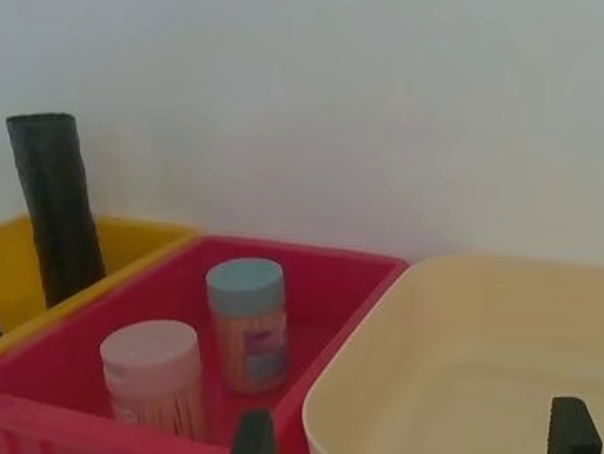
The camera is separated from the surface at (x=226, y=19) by 49 cm.
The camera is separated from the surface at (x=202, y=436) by 37 cm.
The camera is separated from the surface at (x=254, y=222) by 53 cm.
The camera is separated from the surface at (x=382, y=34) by 44 cm.
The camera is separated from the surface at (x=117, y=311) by 44 cm.
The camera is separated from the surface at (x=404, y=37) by 43 cm.
